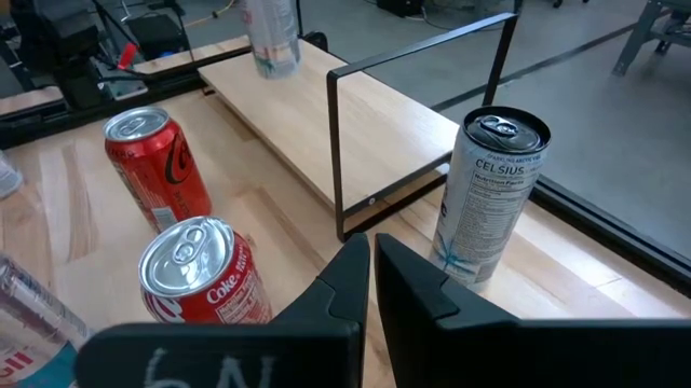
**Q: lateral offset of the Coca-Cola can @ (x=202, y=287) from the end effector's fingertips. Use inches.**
3.4 in left

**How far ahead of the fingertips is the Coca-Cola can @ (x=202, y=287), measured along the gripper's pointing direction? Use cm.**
About 6.0 cm

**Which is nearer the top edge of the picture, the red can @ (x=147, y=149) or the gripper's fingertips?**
The red can @ (x=147, y=149)

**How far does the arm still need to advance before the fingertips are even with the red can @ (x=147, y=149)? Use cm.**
About 19.2 cm

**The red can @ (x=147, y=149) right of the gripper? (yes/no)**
No

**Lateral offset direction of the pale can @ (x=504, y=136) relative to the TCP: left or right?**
Right

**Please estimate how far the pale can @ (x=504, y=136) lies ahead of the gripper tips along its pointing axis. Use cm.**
About 12.0 cm

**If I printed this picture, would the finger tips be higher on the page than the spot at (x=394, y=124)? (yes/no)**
No

